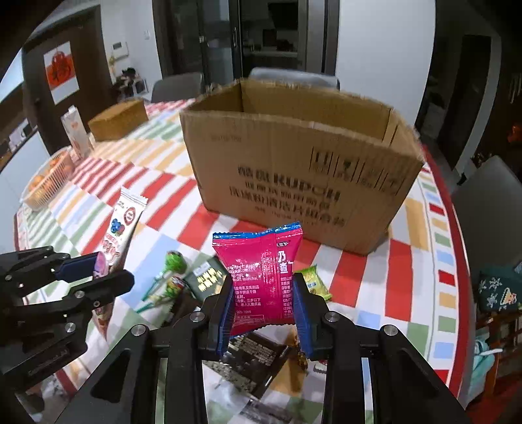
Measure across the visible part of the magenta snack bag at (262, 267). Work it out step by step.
Real size ≈ 5.8 cm
Opposite edges: (256, 232), (274, 324)
Size in the image = sqrt((274 - 256)^2 + (324 - 232)^2) = 94 px
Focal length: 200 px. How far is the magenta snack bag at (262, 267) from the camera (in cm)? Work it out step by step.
Depth = focal length * real size / size in the image = 200 * 5.8 / 94 = 12.3 cm
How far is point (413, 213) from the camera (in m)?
0.28
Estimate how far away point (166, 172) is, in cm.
35.6
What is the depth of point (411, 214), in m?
0.28
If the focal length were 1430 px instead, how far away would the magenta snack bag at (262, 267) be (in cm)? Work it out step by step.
Depth = focal length * real size / size in the image = 1430 * 5.8 / 94 = 88.2 cm
